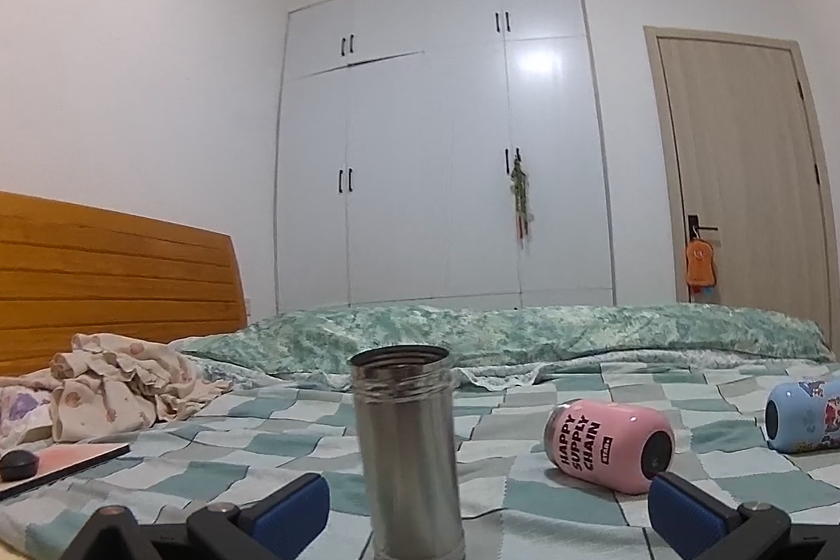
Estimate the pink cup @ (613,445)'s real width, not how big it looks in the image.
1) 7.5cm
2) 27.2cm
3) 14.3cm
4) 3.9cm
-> 1
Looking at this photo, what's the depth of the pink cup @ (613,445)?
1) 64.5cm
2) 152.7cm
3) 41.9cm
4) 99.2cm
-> 3
